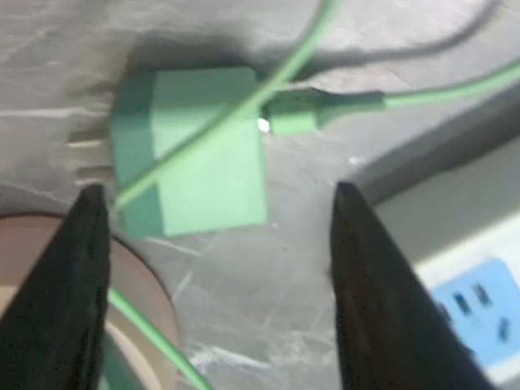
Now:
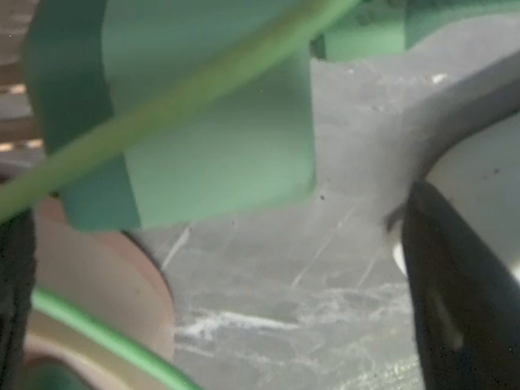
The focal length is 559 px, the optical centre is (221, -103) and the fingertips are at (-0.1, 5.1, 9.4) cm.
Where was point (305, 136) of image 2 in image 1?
[261, 179]
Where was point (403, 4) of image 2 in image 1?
[315, 102]
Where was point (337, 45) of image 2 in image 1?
[278, 123]
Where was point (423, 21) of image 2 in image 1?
[326, 111]
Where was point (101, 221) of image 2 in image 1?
[141, 230]
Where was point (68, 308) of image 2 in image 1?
[119, 297]
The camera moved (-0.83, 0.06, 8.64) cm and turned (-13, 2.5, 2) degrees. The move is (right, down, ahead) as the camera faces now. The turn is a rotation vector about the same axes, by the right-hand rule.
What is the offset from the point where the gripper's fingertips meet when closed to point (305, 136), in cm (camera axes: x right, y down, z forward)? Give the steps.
Same point in image 1: (261, 179)
Lens distortion: small, but non-square pixels can throw off triangulation
Depth by eye ≈ 9.3 cm
Right of the camera ≈ 1.4 cm
Down from the camera ≈ 3.7 cm
Offset = (right, down, depth) - fingertips = (1.4, 3.7, 9.3) - (-0.1, 5.1, 9.4) = (1.5, -1.4, -0.1) cm
Between the fingers? maybe
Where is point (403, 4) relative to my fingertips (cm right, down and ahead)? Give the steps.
Same point in image 1: (315, 102)
Lens distortion: small
Without the rotation = (315, 102) rotated by (13, -2.5, -2) degrees = (290, -37)
Parallax in x = 290 - 403 = -113 px
Pixels from centre = 290 - 221 = 69 px
Depth = (focal length · move right - pixels from centre · move ahead) / parallax = (559 · (-0.83) - 69 · 8.64) / (-113) = (-463.97 - 596.16) / (-113) = -1060.13 / (-113) = 9.4 cm
Right of the camera = (x - centre x) · depth / focal length = (403 - 221) · 9.4 / 559 = 3.1 cm
Down from the camera = (y - centre y) · depth / focal length = (4 - (-103)) · 9.4 / 559 = 1.8 cm
Offset = (right, down, depth) - fingertips = (3.1, 1.8, 9.4) - (-0.1, 5.1, 9.4) = (3.2, -3.3, 0.0) cm
Between the fingers? no
